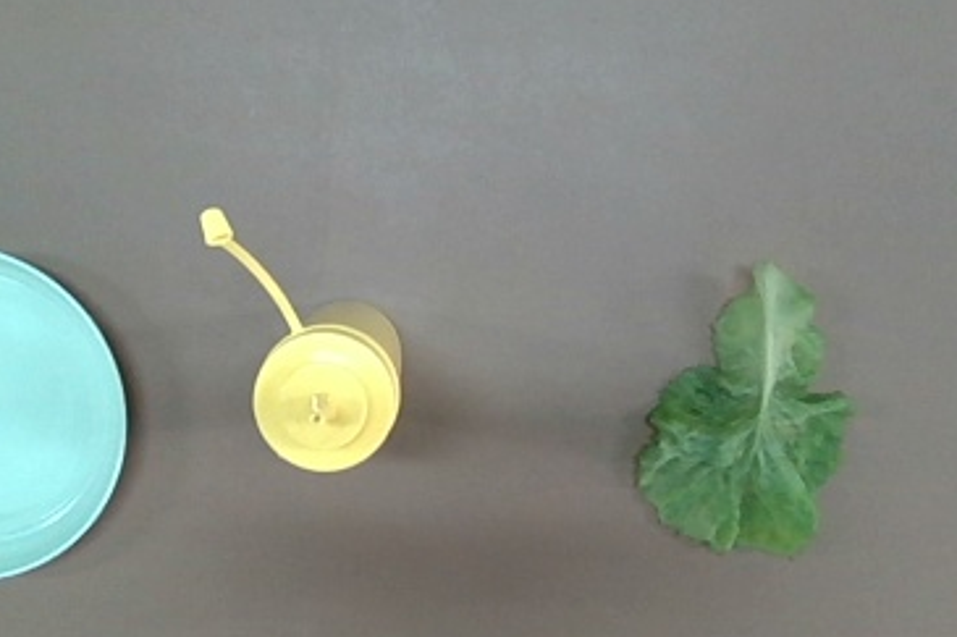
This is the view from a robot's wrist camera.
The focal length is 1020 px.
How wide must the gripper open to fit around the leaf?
Measured across, the leaf comes to 10.7 cm.
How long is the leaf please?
At its longest, the leaf measures roughly 15.9 cm.
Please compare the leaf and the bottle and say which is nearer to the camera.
When the leaf and the bottle are compared by distance to the camera, the closer is the bottle.
